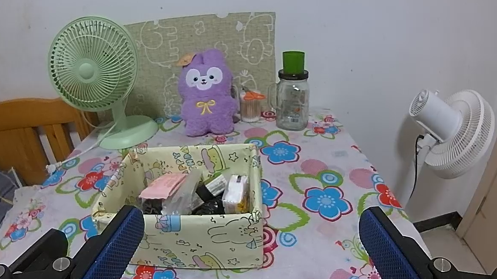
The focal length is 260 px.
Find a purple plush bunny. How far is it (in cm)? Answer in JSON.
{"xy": [207, 96], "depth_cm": 61.1}
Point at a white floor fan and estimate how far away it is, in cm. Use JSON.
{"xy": [453, 132], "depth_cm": 59.4}
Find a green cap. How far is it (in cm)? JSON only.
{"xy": [293, 62], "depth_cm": 57.5}
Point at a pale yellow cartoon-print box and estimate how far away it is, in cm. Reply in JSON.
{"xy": [211, 238], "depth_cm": 26.0}
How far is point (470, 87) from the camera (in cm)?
75.0
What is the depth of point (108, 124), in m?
0.674
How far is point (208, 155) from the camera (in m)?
0.387
